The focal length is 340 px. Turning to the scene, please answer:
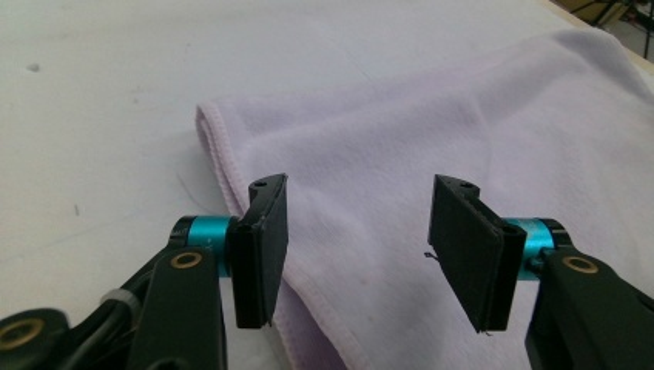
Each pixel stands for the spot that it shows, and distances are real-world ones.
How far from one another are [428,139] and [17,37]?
0.821 feet

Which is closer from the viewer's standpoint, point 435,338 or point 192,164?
point 435,338

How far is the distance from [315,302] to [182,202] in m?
0.080

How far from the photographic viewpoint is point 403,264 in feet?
0.502

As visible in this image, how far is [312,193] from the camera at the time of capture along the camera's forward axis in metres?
0.167

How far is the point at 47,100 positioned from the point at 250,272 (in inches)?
6.82

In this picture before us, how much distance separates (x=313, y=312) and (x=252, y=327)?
3.9 centimetres

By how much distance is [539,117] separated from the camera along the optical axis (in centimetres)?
25.3

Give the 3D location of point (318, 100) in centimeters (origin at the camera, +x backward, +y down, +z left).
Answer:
(-20.3, -5.1, 0.5)

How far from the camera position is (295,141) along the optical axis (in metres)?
0.181

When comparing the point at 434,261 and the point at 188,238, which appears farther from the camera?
the point at 434,261

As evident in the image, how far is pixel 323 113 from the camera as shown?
20.1 cm

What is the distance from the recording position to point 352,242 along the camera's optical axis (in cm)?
15.3

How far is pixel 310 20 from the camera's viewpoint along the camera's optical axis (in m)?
0.275

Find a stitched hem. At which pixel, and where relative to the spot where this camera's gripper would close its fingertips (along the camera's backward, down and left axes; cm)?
[232, 181], offset (-2.3, -0.9, 4.8)

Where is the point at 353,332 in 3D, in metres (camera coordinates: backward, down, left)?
(-0.117, 0.051, -0.009)

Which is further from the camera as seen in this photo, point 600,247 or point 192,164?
point 600,247

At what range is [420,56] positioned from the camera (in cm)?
27.9
